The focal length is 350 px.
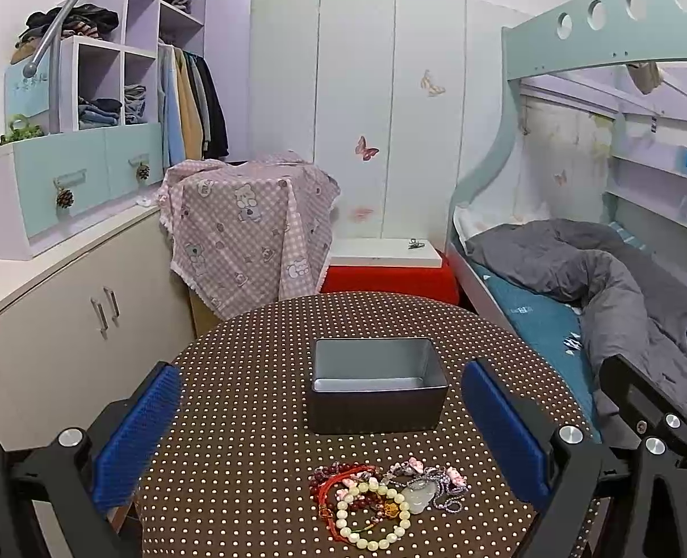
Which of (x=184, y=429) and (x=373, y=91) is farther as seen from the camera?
(x=373, y=91)

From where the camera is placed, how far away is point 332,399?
1.079 ft

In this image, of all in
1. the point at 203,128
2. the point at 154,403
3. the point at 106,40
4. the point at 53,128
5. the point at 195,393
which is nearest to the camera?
the point at 154,403

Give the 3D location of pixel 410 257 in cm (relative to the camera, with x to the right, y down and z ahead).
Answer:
(32.1, -9.9, 165.5)

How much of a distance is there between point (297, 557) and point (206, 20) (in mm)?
1986

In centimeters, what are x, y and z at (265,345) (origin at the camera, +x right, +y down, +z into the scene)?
(-11.2, 9.8, 49.5)

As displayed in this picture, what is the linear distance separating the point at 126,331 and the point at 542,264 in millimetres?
1513

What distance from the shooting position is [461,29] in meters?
1.434

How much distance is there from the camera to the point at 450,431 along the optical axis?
35.6 centimetres

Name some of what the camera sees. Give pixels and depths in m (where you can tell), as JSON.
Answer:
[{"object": "empty tin box", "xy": [377, 390]}, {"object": "crumpled grey duvet", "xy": [621, 288], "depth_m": 0.846}, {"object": "bunk bed", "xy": [604, 28]}, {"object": "white board", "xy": [385, 255], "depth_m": 1.685}]

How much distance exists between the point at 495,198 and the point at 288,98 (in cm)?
124.6

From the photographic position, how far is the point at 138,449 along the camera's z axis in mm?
77

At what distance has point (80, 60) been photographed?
2.318ft

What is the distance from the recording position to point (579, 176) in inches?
68.31

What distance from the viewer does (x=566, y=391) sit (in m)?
0.399

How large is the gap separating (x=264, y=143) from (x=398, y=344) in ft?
5.144

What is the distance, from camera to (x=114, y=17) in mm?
692

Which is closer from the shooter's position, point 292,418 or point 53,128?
point 292,418
